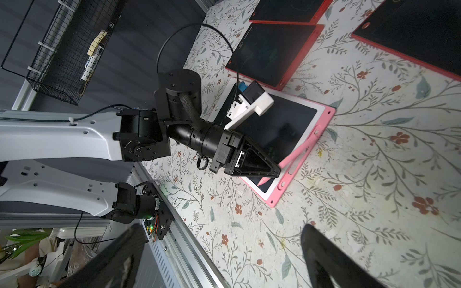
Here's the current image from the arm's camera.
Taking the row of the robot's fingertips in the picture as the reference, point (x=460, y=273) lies below it.
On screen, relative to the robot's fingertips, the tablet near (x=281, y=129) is higher.
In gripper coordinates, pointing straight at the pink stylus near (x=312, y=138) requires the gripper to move down.
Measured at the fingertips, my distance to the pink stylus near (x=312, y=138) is 23.9 centimeters.
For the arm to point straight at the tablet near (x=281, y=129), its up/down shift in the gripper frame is 3.3 centimeters down.
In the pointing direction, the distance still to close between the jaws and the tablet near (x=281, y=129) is 22.9 centimeters.
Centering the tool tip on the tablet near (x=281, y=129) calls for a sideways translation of 11.0 centimeters to the right.
